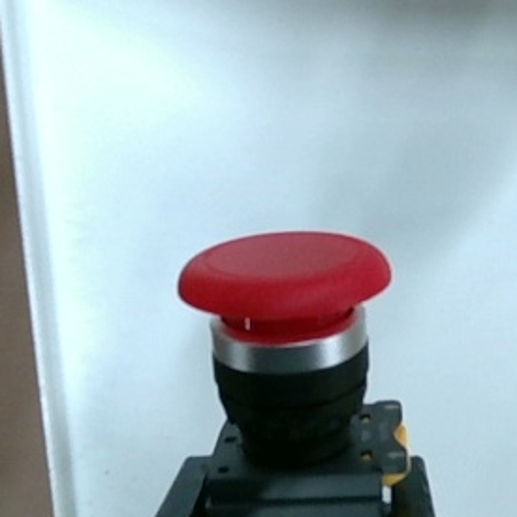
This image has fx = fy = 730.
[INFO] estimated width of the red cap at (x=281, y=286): 3.7cm
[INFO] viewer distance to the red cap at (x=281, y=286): 12.7cm
